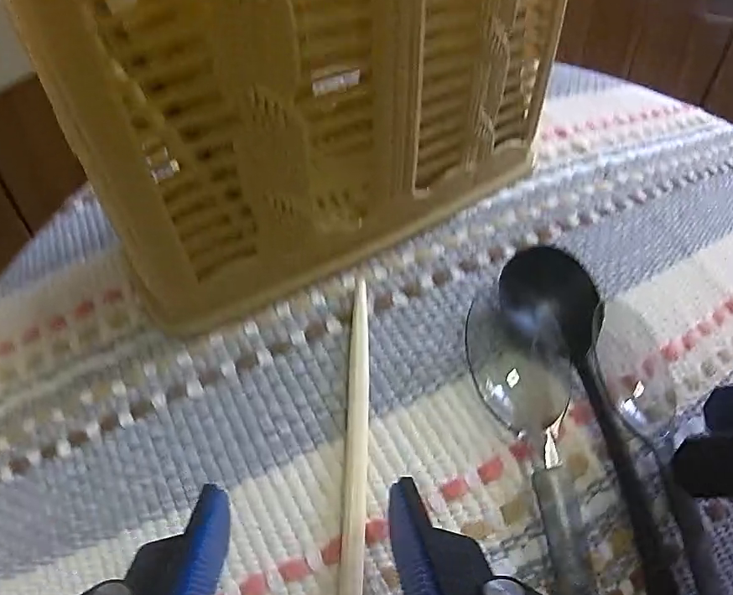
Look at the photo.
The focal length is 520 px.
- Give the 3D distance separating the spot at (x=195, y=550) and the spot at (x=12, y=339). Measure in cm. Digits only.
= 14.8
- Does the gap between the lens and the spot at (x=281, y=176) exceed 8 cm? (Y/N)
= Y
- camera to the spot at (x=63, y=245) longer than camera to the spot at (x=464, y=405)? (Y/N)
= Y
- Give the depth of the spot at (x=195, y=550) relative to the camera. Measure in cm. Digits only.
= 8.5
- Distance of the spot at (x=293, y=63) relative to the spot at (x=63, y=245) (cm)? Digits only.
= 14.9
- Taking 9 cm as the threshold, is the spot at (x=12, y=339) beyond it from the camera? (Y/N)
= Y
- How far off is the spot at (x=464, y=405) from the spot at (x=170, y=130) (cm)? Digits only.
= 11.8
